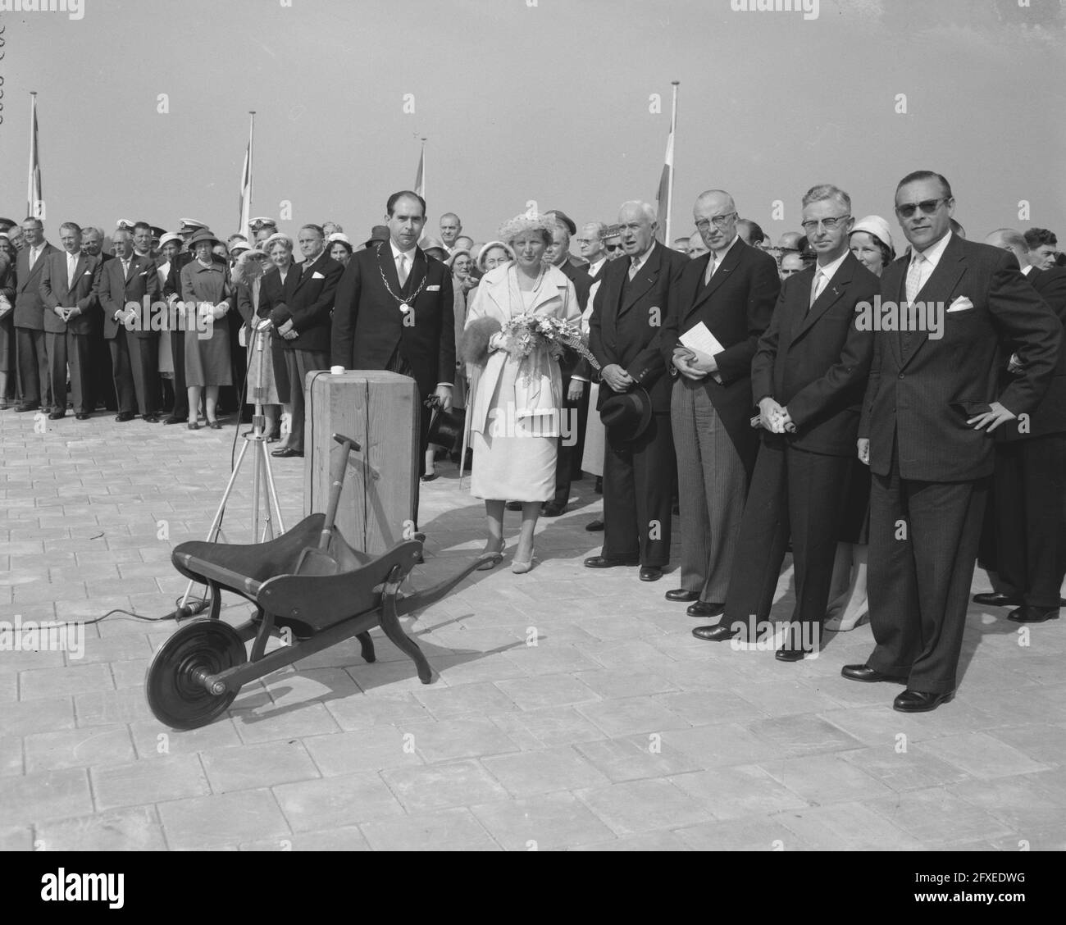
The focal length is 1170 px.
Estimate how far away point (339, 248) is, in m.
12.148
